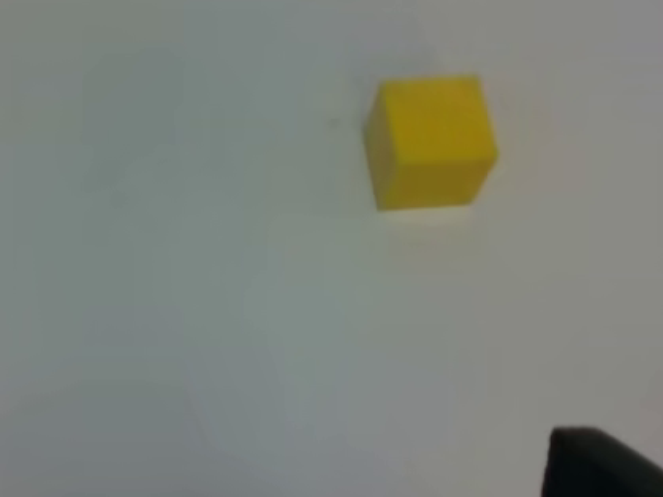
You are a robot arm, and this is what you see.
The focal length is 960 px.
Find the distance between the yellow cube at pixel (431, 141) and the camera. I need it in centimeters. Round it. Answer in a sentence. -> I'd estimate 35 centimeters.
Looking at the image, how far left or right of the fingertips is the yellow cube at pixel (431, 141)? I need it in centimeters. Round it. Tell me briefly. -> About 9 centimeters to the right.
